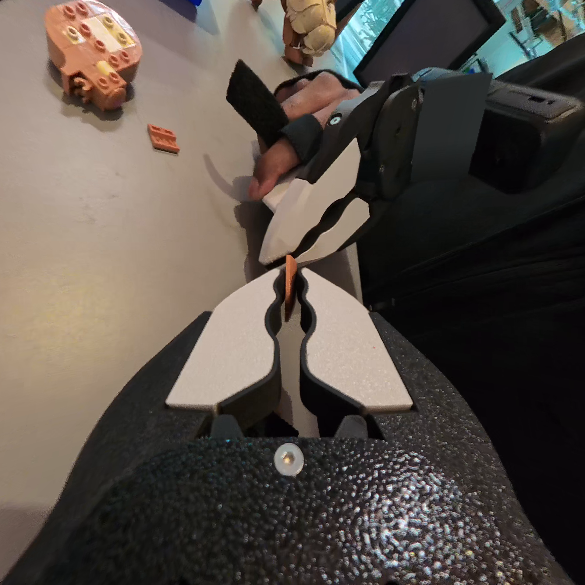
Input: Could you tell me how far apart point (494, 404) and point (140, 14) really are?
Output: 40.8 cm.
Input: From where the camera stands, is point (131, 182) or point (468, 199) closer?
Output: Point (131, 182).
Input: Identify whichever of point (494, 404) and point (219, 8) lies farther from the camera.
Output: Point (219, 8).
